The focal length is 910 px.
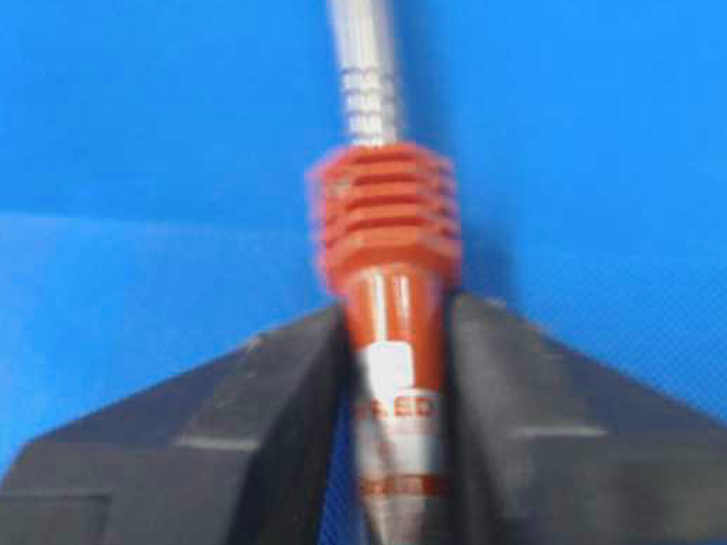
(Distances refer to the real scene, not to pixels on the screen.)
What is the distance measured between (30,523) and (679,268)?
0.103 meters

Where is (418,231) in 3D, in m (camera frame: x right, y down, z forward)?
(0.009, -0.007, 0.146)

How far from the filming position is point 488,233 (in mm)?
147

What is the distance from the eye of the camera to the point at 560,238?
0.475 ft

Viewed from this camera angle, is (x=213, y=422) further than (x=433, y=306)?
No

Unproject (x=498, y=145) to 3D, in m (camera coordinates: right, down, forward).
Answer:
(0.023, -0.021, 0.154)

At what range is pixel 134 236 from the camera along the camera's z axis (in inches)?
6.15

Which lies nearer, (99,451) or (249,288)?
(99,451)

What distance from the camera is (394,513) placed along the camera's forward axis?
135 millimetres

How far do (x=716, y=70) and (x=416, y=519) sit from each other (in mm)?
89

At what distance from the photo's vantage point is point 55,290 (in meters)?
0.154

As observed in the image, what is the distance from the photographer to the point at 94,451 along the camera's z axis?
7.9cm

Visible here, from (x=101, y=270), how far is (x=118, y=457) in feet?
0.265

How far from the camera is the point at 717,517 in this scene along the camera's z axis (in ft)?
0.225

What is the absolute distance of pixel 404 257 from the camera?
14.6 centimetres

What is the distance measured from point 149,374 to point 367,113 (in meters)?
0.057

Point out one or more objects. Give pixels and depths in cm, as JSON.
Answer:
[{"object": "soldering iron", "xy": [391, 229], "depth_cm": 14.7}]

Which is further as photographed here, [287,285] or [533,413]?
[287,285]
